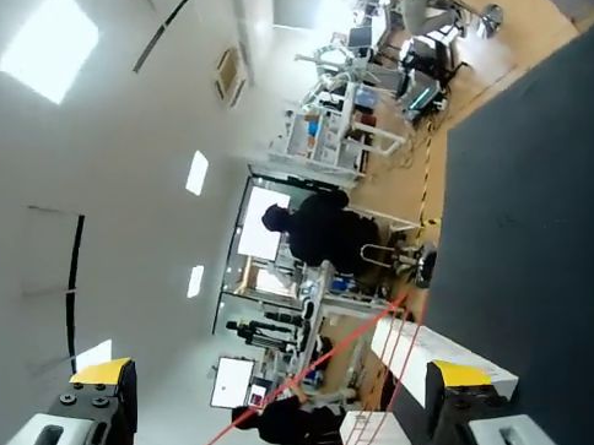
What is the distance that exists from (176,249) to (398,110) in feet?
11.513

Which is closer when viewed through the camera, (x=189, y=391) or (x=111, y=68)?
(x=111, y=68)

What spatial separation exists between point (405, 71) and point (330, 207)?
5.637ft

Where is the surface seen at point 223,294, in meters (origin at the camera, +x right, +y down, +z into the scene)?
(-1.816, 1.782, 6.074)

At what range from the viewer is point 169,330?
3.672 metres

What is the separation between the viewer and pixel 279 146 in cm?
469.0

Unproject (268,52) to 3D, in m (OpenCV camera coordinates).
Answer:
(-0.575, -3.897, 4.917)

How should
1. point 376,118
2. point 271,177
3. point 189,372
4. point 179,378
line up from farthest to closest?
point 271,177
point 376,118
point 189,372
point 179,378

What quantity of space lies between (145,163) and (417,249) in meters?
2.658

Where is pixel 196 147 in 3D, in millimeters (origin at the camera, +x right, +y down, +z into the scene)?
(-1409, -1108, 3421)

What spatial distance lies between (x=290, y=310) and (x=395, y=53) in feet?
19.568

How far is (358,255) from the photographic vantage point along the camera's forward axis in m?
1.606

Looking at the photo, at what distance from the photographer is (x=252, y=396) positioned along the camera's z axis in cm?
219.7

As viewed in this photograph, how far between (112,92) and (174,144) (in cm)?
132.6

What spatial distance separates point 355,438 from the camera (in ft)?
1.133

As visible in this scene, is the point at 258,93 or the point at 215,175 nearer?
the point at 215,175

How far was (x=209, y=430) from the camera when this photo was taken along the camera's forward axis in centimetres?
235.6

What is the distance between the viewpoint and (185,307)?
13.901 ft

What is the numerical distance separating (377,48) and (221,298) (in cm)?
602.8

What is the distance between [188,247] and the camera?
393.2 centimetres

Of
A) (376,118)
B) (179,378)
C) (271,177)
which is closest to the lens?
(179,378)

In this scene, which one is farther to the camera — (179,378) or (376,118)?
(376,118)

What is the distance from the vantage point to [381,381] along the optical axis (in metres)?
1.832
